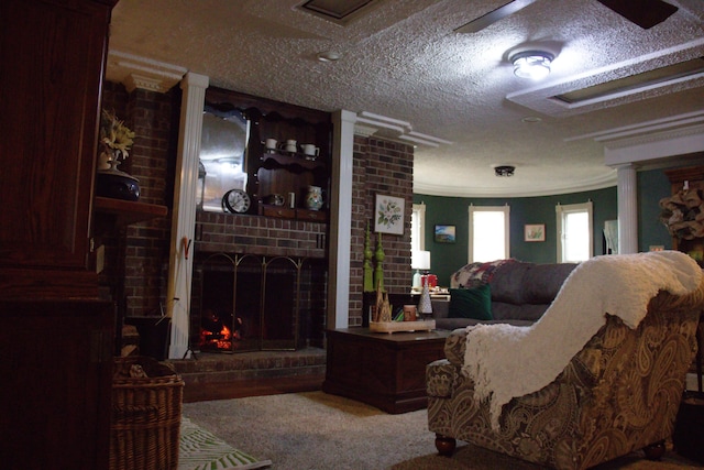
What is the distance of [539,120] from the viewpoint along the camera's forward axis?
230 inches

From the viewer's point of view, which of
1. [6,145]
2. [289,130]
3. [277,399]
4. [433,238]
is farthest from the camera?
[433,238]

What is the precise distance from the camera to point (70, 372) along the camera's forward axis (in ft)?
4.17

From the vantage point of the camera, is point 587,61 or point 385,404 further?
point 587,61

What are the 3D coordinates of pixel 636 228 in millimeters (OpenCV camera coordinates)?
(3296, -76, 6438)

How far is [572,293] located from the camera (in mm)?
2033

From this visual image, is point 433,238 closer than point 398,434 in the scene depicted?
No

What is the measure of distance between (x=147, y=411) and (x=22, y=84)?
1.20 meters

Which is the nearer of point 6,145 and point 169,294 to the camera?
point 6,145

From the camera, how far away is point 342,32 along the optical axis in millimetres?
3799

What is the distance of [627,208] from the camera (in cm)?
650

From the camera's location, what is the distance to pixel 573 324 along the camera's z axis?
2.01 m

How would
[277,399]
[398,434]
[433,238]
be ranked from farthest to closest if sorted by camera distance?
[433,238], [277,399], [398,434]

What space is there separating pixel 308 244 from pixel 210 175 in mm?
1150

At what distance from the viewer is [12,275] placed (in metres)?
1.28

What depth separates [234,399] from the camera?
371cm

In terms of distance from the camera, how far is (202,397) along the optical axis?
147 inches

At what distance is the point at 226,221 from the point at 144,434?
3.12 metres

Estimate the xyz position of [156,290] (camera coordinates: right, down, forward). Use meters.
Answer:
(-1.66, 0.47, 4.71)

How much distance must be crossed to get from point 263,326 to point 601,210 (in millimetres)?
6321

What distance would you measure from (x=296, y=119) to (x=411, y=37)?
1.97m

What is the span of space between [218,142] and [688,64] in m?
4.06

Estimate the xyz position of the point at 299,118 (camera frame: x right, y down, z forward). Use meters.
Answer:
(-0.53, -1.18, 5.61)
